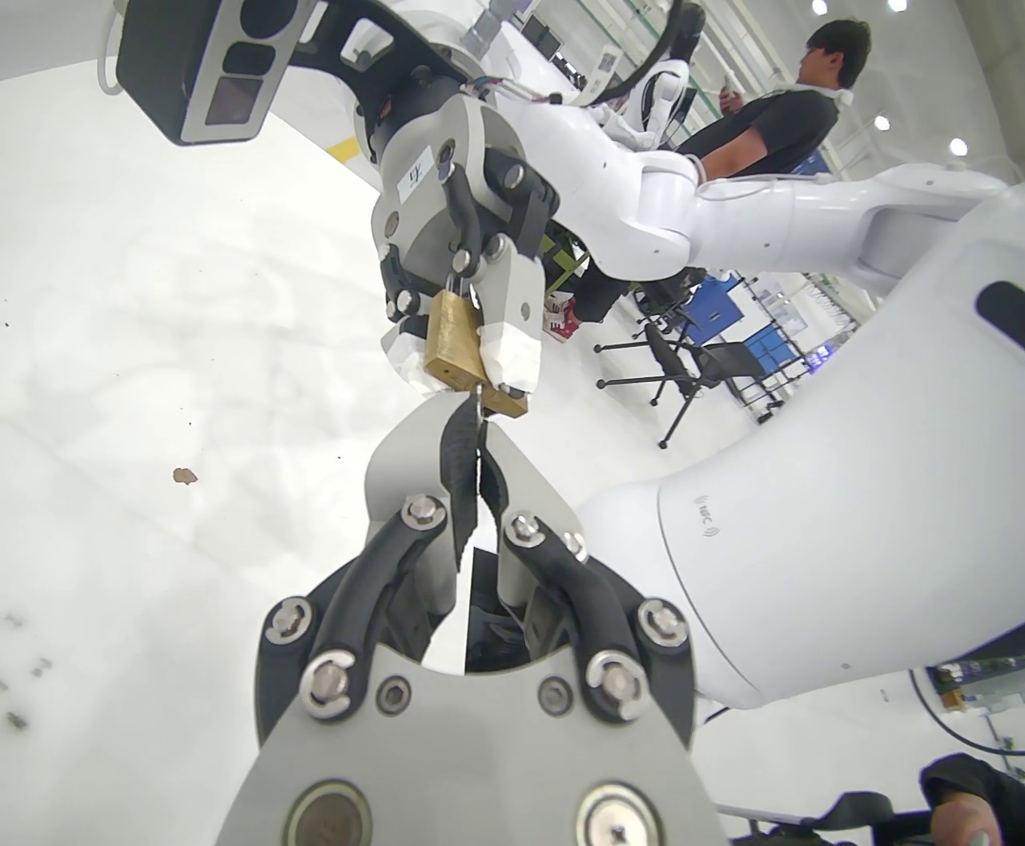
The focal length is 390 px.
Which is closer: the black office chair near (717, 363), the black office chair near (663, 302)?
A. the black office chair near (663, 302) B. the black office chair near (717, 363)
B.
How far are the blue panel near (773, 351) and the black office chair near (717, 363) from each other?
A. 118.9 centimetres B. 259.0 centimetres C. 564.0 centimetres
B.
